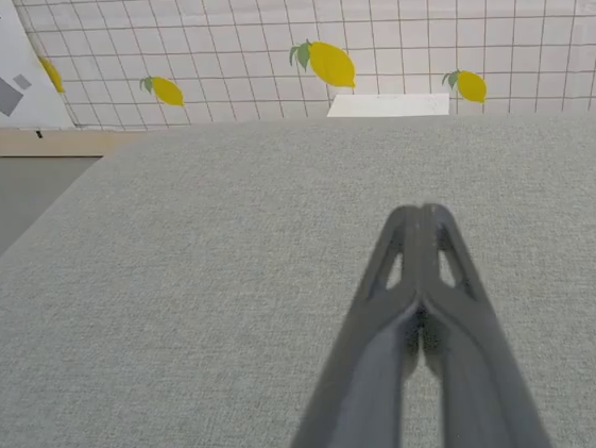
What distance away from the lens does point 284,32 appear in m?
0.921

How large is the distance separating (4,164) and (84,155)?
211 millimetres

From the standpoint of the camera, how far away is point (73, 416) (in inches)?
10.74

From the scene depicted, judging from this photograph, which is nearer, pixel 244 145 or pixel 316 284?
pixel 316 284

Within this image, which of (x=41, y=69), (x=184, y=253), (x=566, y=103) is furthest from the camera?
(x=41, y=69)

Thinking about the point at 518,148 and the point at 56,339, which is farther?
the point at 518,148

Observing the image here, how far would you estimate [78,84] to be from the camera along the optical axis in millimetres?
1111

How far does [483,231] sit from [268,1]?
729 millimetres

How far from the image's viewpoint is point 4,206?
3.864 ft

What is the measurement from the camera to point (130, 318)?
314 mm

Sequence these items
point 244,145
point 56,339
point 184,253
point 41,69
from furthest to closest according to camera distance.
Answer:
point 41,69 > point 244,145 > point 184,253 > point 56,339

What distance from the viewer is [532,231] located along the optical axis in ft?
0.945

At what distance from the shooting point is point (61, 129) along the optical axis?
1206 millimetres

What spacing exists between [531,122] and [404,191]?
0.151 m

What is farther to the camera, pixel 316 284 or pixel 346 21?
pixel 346 21

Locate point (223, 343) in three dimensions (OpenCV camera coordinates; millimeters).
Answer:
(-37, 60, 283)

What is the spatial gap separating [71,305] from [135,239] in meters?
0.058

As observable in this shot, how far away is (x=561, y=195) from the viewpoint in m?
0.308

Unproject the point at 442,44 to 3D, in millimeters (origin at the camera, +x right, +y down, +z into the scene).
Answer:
(249, -316, 856)

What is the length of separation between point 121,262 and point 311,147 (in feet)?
0.533

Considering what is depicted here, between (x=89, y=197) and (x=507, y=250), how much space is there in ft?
1.065

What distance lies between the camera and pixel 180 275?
13.09 inches

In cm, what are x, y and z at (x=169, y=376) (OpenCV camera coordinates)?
(-6.1, 7.4, 27.6)
